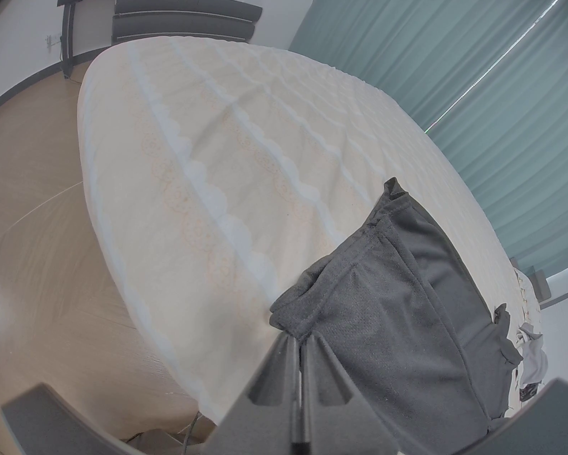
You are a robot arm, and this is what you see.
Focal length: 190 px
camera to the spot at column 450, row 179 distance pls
540 mm
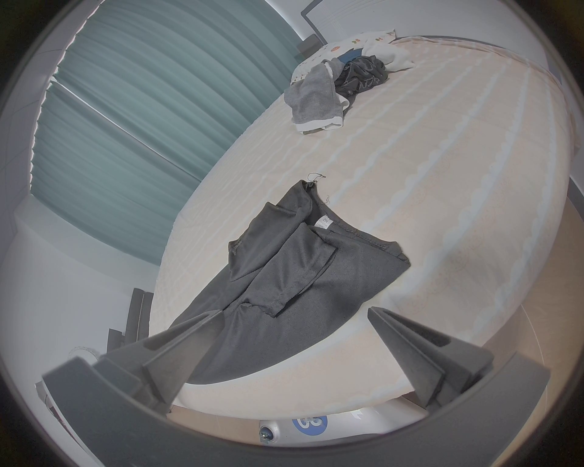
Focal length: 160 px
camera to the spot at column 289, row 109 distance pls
591 mm
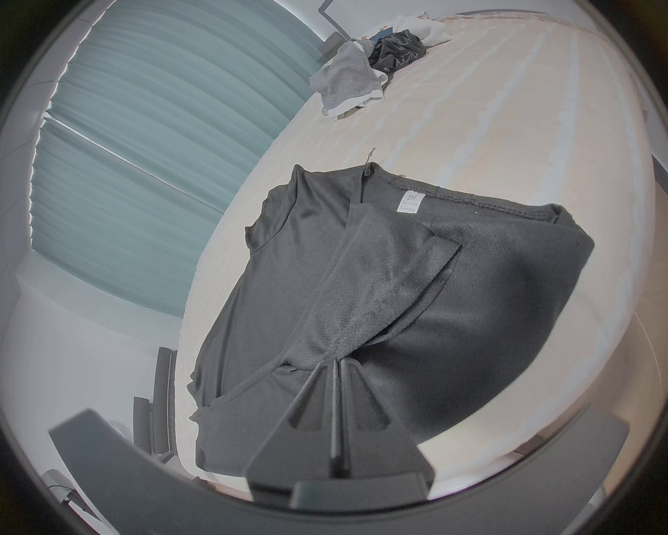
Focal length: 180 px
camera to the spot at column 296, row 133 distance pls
577 mm
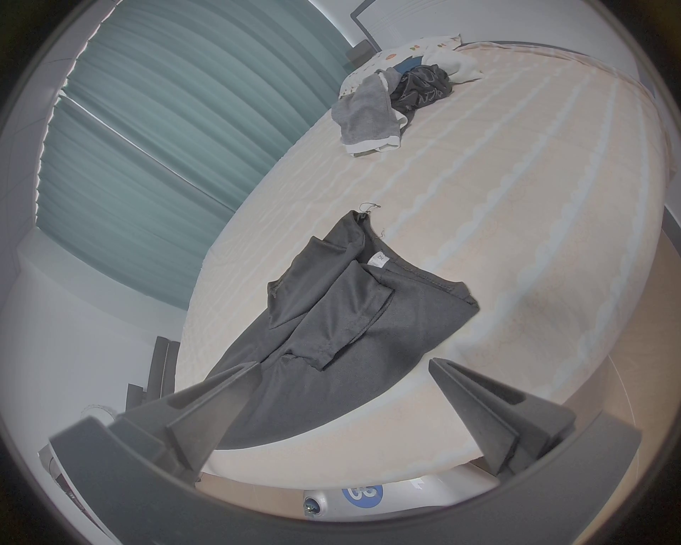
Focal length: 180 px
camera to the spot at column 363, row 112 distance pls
305 mm
